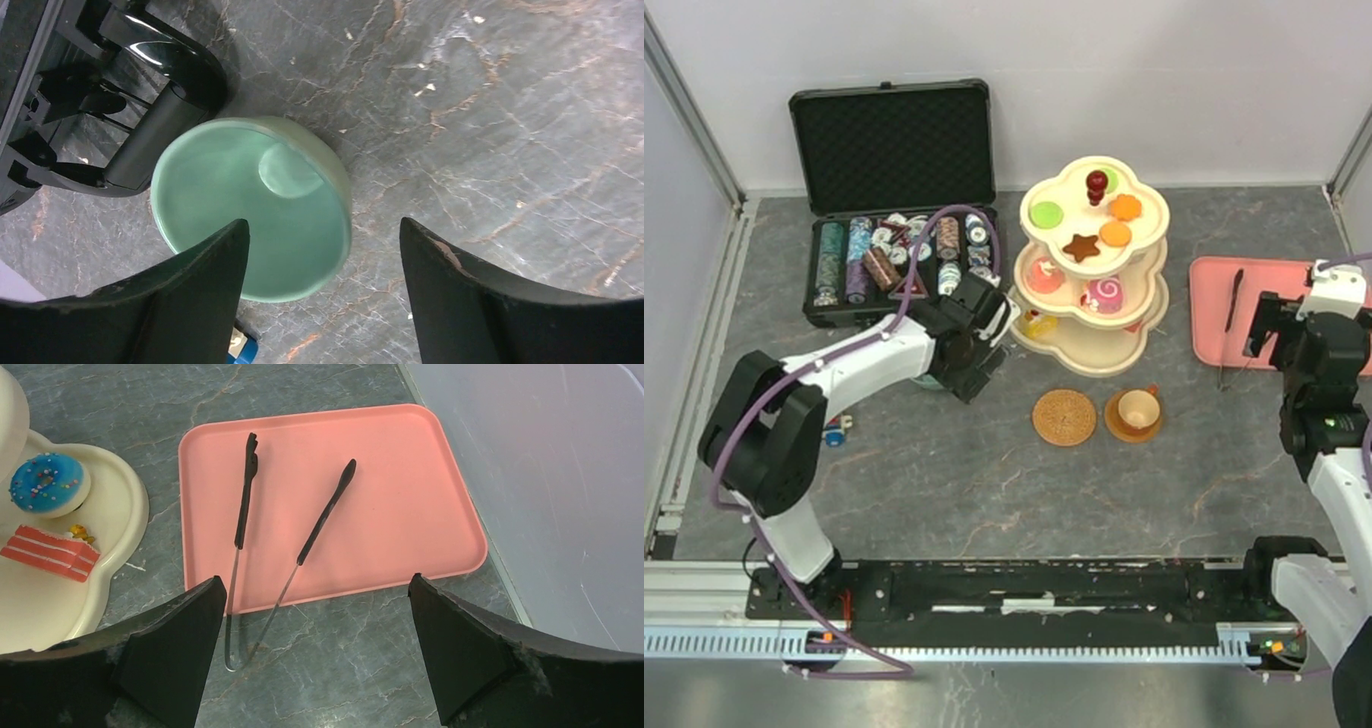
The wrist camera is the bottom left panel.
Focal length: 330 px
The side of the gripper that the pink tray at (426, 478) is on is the right.
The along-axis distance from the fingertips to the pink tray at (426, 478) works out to 21.9cm.
